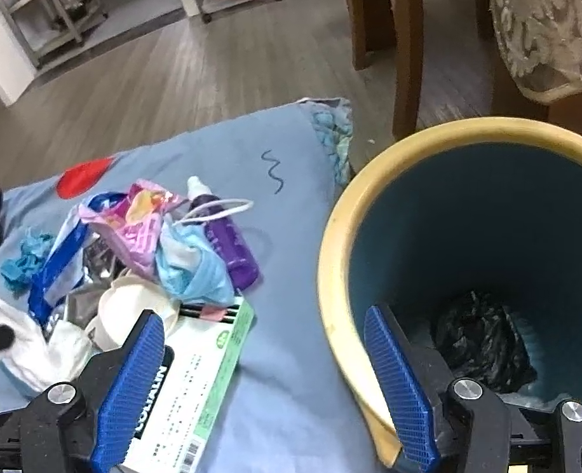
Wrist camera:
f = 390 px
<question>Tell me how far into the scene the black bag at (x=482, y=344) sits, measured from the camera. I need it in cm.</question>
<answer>38 centimetres</answer>
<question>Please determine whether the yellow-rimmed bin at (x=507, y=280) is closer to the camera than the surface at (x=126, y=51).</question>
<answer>Yes</answer>
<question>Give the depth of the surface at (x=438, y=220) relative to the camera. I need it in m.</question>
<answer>0.33 metres</answer>
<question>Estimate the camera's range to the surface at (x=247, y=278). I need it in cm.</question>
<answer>27 centimetres</answer>
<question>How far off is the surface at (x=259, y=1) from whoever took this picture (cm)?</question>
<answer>137 centimetres</answer>
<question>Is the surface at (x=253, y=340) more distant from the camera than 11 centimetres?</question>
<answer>Yes</answer>
